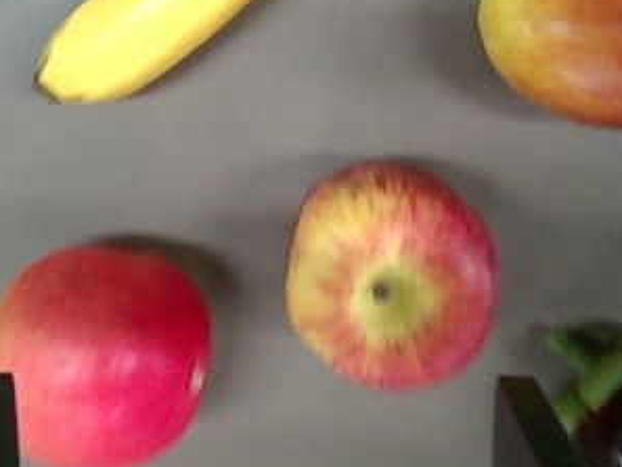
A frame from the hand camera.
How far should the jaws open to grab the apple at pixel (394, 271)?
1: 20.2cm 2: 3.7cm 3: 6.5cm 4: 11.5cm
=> 3
